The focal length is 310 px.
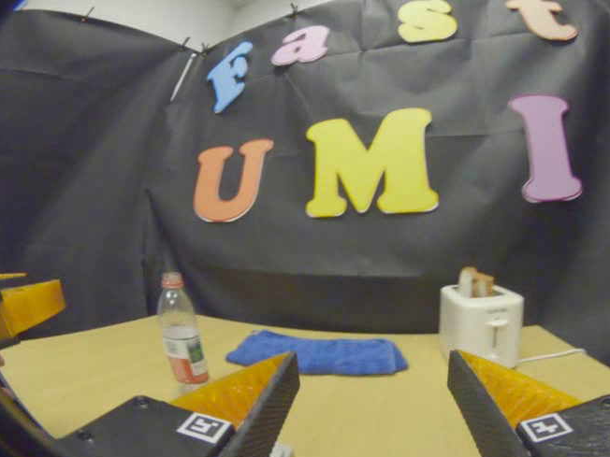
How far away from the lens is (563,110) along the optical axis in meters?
0.466

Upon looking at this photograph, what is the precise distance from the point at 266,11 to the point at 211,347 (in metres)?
1.760

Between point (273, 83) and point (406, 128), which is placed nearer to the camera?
point (406, 128)

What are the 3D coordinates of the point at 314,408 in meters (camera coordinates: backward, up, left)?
(-0.375, -0.306, 0.003)

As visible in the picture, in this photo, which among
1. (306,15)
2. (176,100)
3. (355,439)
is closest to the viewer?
(355,439)

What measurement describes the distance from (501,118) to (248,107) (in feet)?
2.836

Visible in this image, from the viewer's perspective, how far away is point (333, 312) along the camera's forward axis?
76.7cm

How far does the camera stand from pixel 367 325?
73.0 cm

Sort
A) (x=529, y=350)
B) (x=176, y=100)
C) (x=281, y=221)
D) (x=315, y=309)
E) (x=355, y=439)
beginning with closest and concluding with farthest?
1. (x=355, y=439)
2. (x=529, y=350)
3. (x=315, y=309)
4. (x=281, y=221)
5. (x=176, y=100)

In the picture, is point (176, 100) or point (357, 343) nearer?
point (357, 343)

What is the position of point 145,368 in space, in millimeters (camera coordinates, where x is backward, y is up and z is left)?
(-474, -308, 341)

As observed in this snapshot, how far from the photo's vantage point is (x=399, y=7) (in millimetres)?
758

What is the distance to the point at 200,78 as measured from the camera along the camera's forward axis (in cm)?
124.6

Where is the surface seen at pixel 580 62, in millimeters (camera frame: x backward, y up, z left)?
(-418, 537, -707)

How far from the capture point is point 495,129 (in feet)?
1.905

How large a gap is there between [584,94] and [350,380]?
3.095 ft

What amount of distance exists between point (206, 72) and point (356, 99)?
90.6 cm

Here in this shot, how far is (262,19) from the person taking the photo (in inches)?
48.01

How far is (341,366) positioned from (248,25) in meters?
1.789

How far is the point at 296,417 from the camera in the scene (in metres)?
0.350

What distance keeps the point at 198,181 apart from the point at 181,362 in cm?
83.7

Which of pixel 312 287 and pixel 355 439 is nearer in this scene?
pixel 355 439

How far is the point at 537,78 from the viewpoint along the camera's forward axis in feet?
1.674
